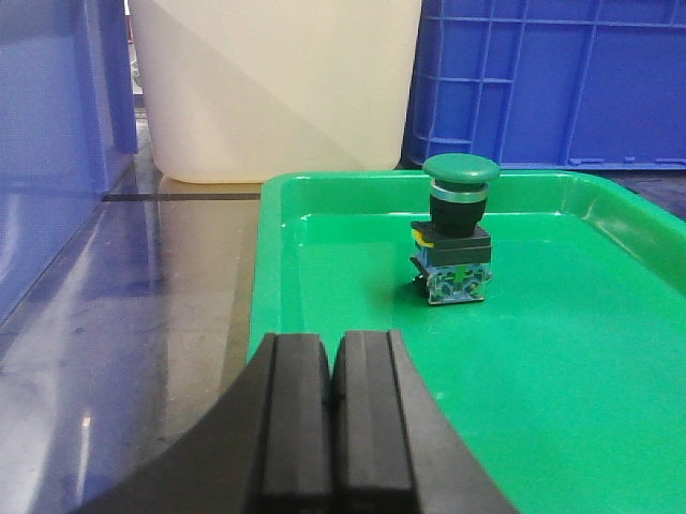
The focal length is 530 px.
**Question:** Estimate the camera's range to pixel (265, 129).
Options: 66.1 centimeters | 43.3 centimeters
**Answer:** 43.3 centimeters

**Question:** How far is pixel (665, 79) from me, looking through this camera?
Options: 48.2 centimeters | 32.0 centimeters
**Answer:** 48.2 centimeters

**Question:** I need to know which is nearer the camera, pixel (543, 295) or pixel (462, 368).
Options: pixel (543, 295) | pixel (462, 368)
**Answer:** pixel (462, 368)

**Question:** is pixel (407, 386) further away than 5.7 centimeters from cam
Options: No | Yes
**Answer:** Yes

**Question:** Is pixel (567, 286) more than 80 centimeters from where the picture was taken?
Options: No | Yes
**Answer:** No

